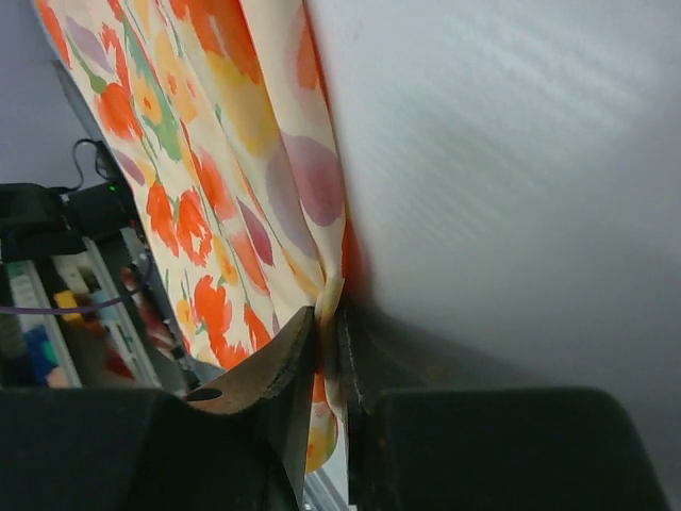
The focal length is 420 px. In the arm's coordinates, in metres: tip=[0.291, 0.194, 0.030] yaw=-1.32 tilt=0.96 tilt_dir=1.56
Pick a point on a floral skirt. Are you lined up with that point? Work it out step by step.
Floral skirt: at (213, 160)
Spot straight below the gripper: (341, 305)
Offset right in the picture ≈ -0.068 m
Offset up in the picture ≈ 0.035 m
Picture right, in the arm's axes = (cos(yaw), sin(yaw)) = (cos(-1.32), sin(-1.32)) = (0.248, -0.969)
Picture up, in the arm's axes = (-sin(yaw), cos(yaw)) = (0.969, 0.248)
Move = offset right * picture right + offset up * picture up = -0.068 * (0.248, -0.969) + 0.035 * (0.969, 0.248) = (0.017, 0.075) m
Target = tip + move = (0.291, 0.194) + (0.017, 0.075) = (0.308, 0.269) m
Length of the move = sqrt(0.017^2 + 0.075^2) = 0.077 m
Lined up (within 0.02 m)? 0.077 >= 0.02, so no
